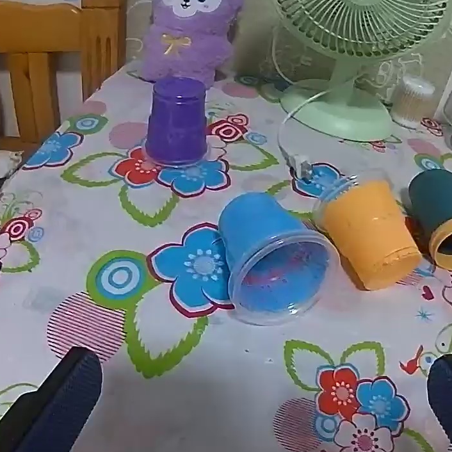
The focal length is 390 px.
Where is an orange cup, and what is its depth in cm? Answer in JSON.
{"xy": [370, 236], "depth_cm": 29.5}
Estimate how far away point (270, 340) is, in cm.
26.9
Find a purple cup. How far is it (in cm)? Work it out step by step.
Location: (174, 121)
Endpoints: (148, 121), (206, 121)
Size in pixels = 206 − 148 = 58 px
Real size ≈ 5.8 cm
Depth = focal length × real size / size in pixels = 390 × 5.8 / 58 = 39.0 cm
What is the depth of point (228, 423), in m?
0.22
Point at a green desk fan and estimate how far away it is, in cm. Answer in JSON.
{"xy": [351, 8], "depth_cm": 36.5}
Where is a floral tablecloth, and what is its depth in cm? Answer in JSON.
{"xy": [194, 430], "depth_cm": 21.2}
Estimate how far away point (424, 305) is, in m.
0.32
